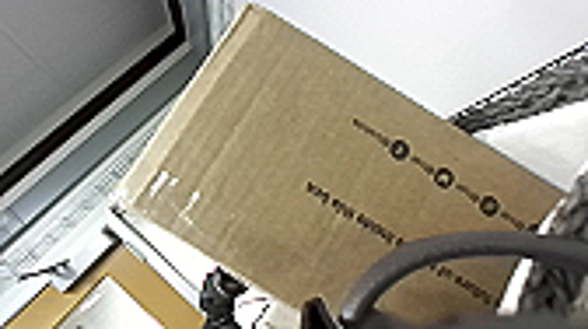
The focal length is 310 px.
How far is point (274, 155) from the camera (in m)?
0.14
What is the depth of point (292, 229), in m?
0.14
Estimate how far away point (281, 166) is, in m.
0.14
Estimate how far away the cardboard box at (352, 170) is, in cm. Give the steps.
Actual size ≈ 11.4 cm
Endpoints: (277, 293), (398, 96)
Size in pixels = √((398 - 277)² + (293 - 96)²) = 231 px
Depth = focal length × actual size / size in pixels = 310 × 11.4 / 231 = 15.3 cm
